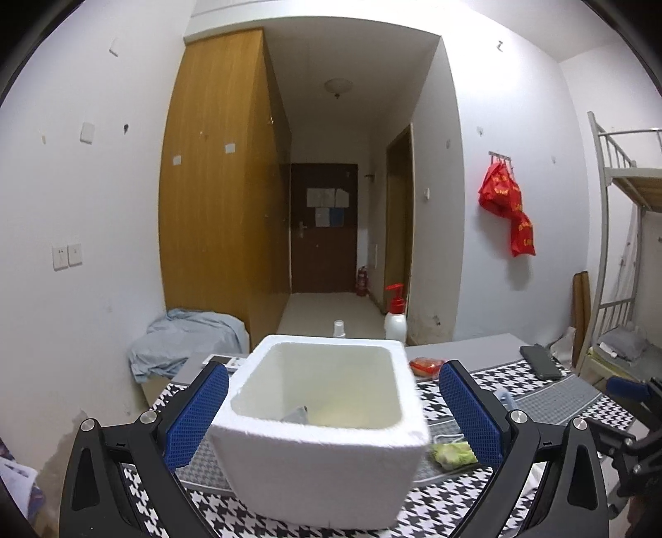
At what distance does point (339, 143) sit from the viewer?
11.693ft

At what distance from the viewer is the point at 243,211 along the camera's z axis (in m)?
1.326

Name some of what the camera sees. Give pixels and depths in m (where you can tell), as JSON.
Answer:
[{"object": "white foam box", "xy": [323, 447], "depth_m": 0.149}, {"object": "grey cloth", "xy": [297, 414], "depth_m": 0.280}, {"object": "remote", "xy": [226, 362]}]

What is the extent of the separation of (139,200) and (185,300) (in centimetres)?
69.2

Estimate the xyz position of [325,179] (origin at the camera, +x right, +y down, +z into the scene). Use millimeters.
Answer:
(-119, -1677, 3697)

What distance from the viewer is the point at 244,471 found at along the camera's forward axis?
0.545 feet

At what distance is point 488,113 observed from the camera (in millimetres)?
1153

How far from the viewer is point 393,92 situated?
2050 mm

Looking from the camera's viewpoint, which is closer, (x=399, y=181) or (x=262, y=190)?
(x=262, y=190)

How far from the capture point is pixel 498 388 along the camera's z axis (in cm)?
41.7

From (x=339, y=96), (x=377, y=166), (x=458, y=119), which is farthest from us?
(x=377, y=166)

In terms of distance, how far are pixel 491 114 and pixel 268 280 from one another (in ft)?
7.225

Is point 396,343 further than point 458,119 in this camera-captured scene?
No

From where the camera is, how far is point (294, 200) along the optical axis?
3.736m

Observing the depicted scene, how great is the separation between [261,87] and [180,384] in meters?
1.855

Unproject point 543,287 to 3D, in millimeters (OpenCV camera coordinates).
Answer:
(1602, -10, 1458)

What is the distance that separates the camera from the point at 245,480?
17.0 cm

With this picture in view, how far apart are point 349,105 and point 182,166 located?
2271 millimetres
